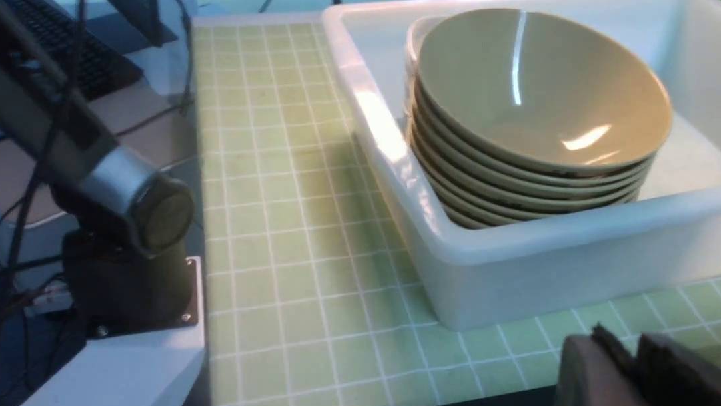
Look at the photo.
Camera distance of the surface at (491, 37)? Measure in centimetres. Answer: It's 57.6 centimetres away.
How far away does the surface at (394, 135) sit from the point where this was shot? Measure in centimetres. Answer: Around 53.6 centimetres.
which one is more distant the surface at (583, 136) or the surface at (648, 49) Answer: The surface at (648, 49), by depth.
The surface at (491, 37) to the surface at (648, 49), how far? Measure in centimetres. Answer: Estimated: 37.3 centimetres.
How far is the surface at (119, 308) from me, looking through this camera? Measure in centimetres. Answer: It's roughly 52.0 centimetres from the lens.
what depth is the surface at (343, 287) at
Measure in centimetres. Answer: Roughly 57.9 centimetres from the viewpoint.
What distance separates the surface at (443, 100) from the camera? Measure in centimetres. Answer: I'd say 53.8 centimetres.
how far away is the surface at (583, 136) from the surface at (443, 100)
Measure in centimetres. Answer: Approximately 13.1 centimetres.
